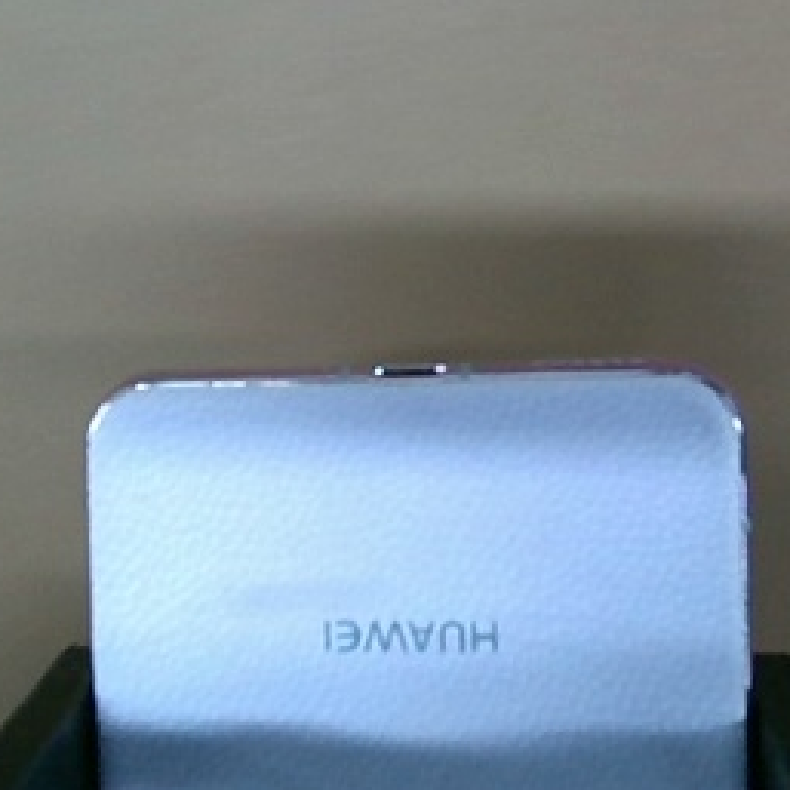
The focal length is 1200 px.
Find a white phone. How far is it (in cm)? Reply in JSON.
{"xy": [422, 613], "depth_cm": 13.0}
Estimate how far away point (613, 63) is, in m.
0.209
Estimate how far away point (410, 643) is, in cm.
13.0
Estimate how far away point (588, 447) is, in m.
0.130
